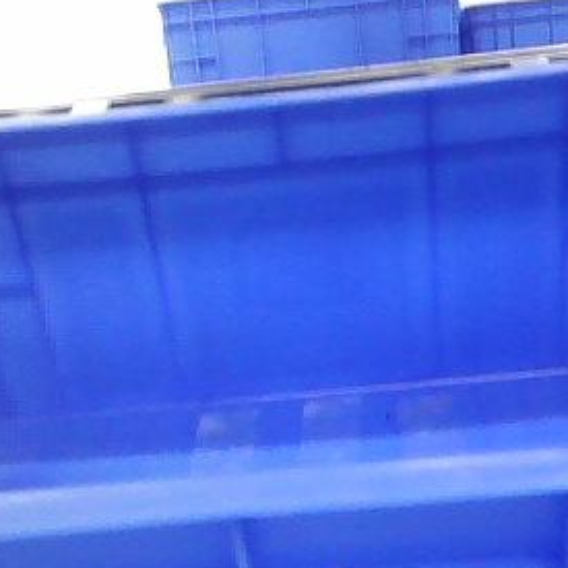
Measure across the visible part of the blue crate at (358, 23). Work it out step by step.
Real size ≈ 39.3 cm
Edge pixels: (165, 44), (459, 13)
Apparent size = √((459 − 165)² + (44 − 13)²) = 296 px
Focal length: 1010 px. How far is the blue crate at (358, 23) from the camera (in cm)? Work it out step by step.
Depth = focal length × real size / apparent size = 1010 × 39.3 / 296 = 134.1 cm
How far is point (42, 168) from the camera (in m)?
0.47
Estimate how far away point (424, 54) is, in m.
1.37
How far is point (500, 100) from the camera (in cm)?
45.8
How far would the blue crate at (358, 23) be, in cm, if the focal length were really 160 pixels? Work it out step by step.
Depth = focal length × real size / apparent size = 160 × 39.3 / 296 = 21.2 cm
